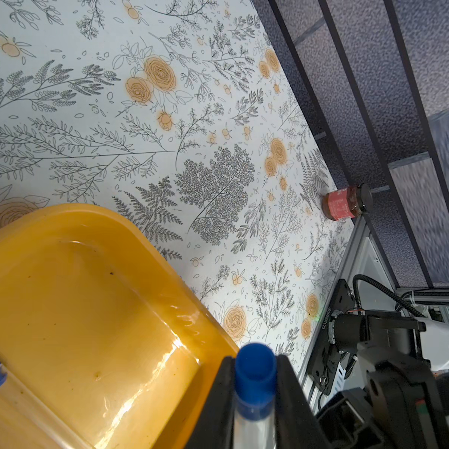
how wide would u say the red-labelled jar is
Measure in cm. About 5.4 centimeters.
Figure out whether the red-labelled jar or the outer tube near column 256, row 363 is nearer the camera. The outer tube.
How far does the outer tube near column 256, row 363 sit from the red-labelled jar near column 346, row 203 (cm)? About 44.3 centimeters.
